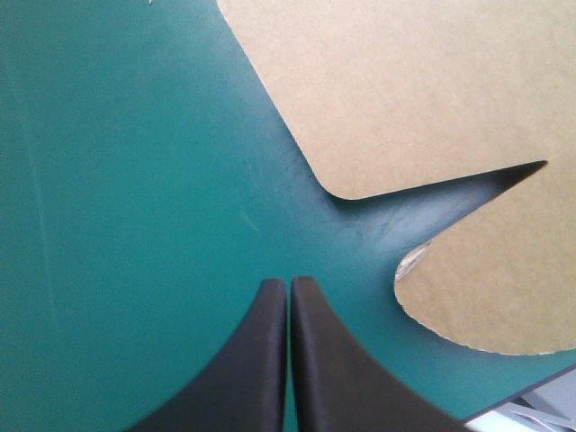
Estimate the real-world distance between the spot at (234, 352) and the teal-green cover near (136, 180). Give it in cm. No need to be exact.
24 centimeters
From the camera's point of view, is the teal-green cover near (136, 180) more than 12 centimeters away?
yes
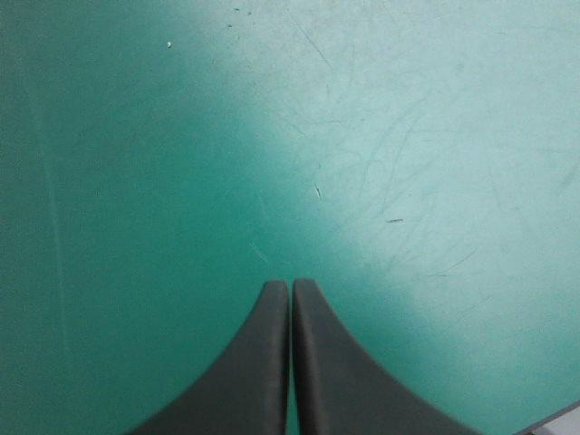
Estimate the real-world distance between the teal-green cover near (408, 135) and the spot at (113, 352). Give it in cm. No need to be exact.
24 centimeters
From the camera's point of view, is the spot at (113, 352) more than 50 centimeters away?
no
